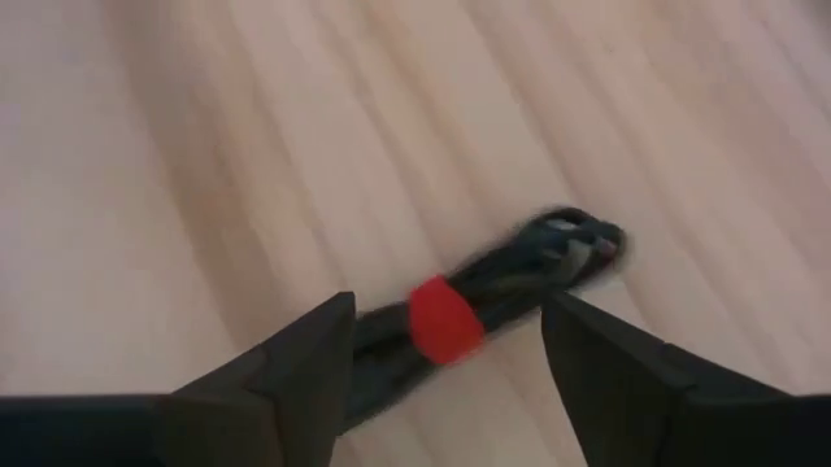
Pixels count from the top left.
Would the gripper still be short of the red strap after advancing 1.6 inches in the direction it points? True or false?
false
